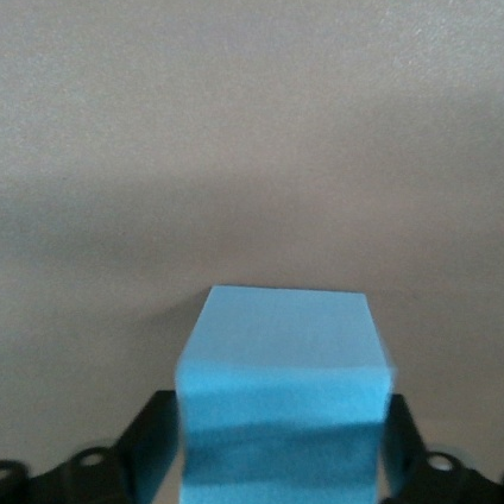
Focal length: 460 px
- Aim at the ungrasped blue block image vertical direction: Up.
